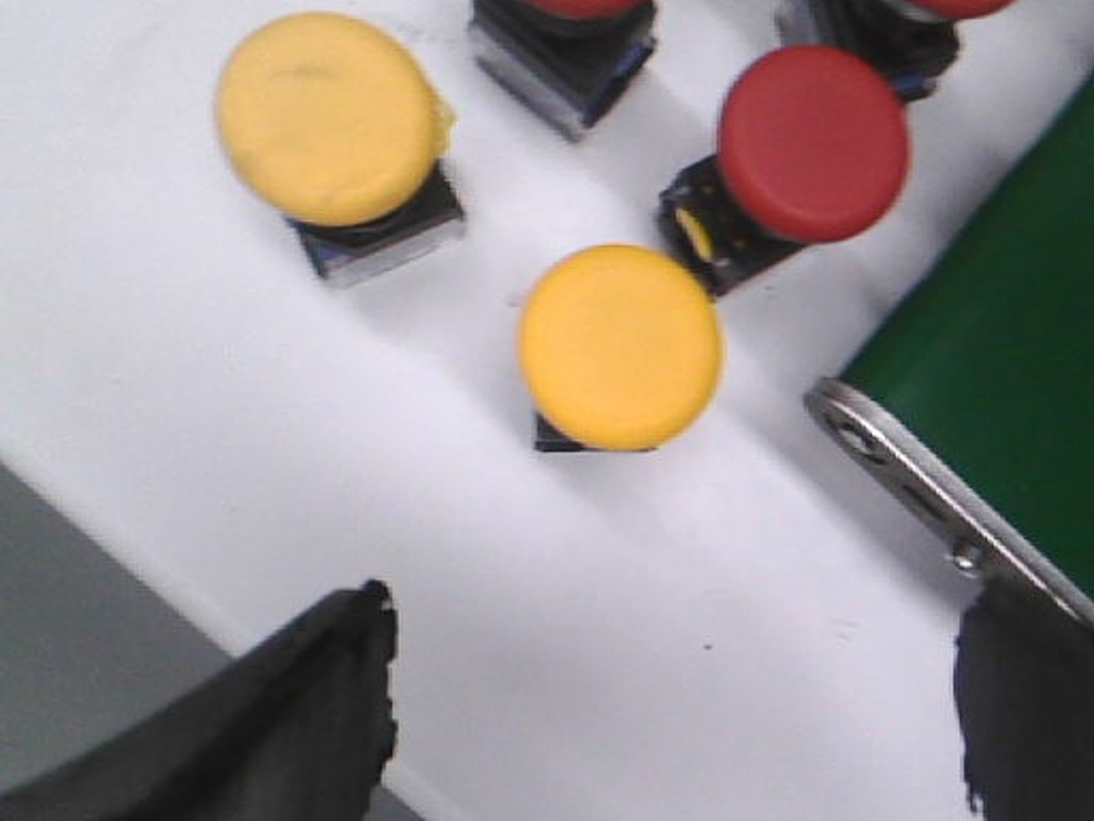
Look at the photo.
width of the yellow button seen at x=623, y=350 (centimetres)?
3.7

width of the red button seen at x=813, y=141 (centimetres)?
3.8

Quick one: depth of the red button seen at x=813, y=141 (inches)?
7.9

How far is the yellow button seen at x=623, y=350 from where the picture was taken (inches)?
7.5

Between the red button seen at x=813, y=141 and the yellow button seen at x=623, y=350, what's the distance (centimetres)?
5.5

